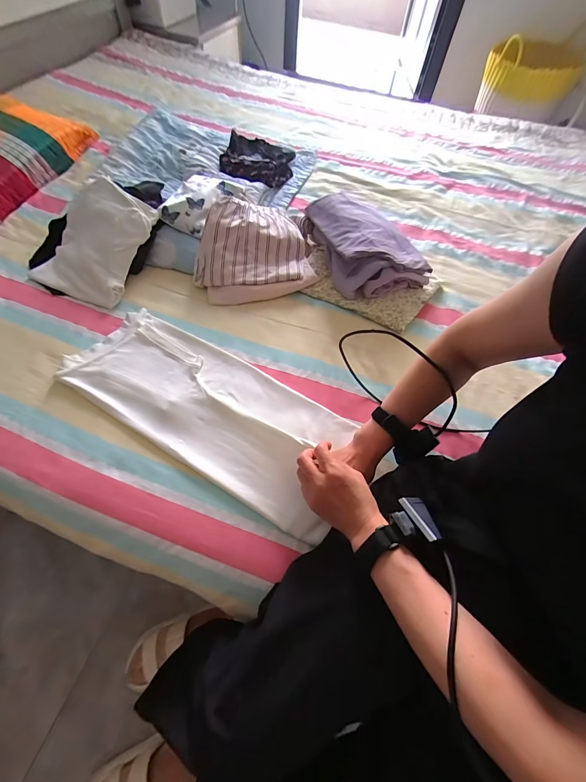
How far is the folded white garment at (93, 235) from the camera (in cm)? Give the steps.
Endpoints: (124, 188), (66, 296)
True size ≈ 27.1 cm
Size in pixels = √((124 - 66)² + (296 - 188)²) = 123 px
Focal length ≈ 320 px
Depth = focal length × true size / size in pixels = 320 × 27.1 / 123 = 70.5 cm
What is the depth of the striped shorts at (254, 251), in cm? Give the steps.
Endpoints: (193, 275), (316, 275)
True size ≈ 27.8 cm
Size in pixels = 316 - 193 = 123 px
Depth = focal length × true size / size in pixels = 320 × 27.8 / 123 = 72.3 cm
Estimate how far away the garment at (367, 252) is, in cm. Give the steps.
Endpoints: (337, 193), (391, 291)
True size ≈ 26.1 cm
Size in pixels = √((391 - 337)² + (291 - 193)²) = 112 px
Depth = focal length × true size / size in pixels = 320 × 26.1 / 112 = 74.6 cm
